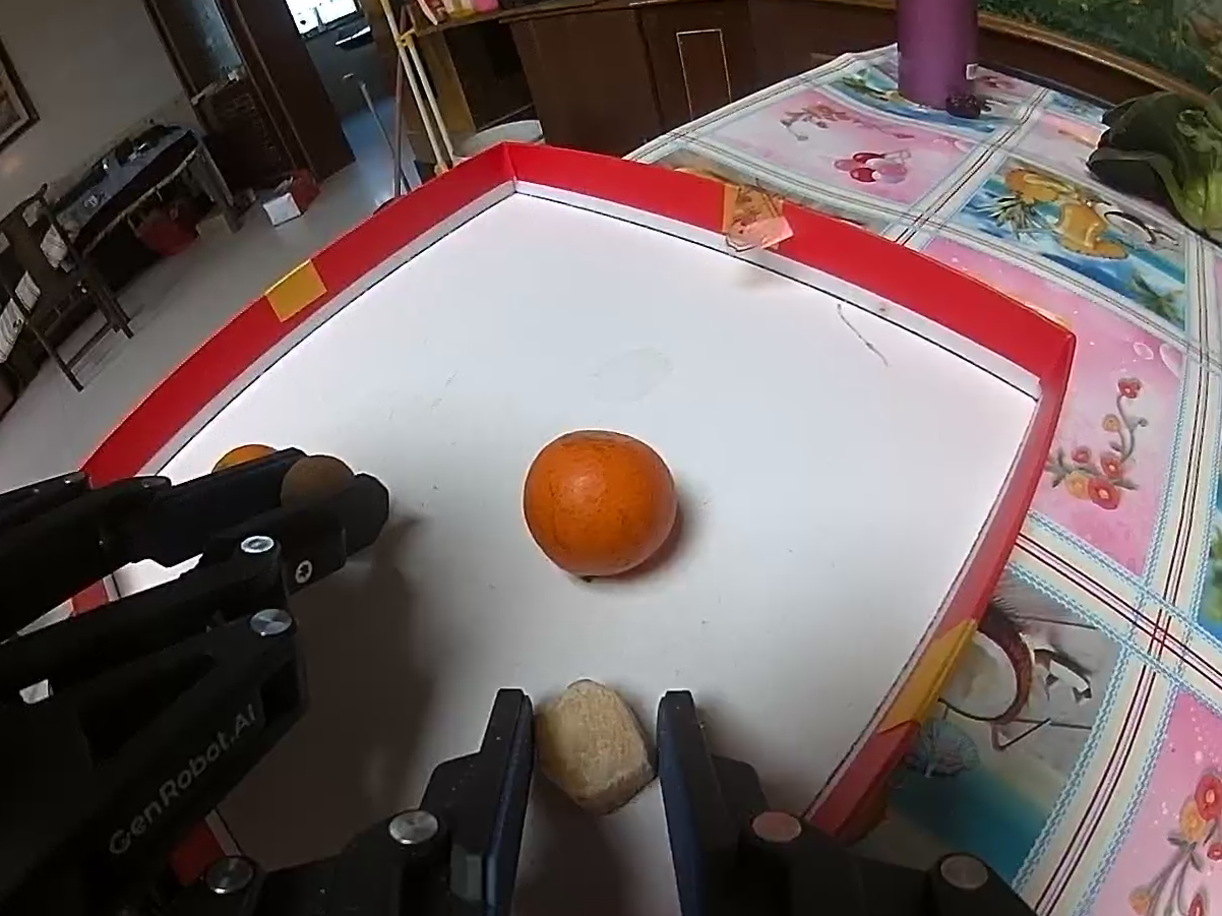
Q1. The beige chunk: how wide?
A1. 2.1cm

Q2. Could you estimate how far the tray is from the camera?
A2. 12.4cm

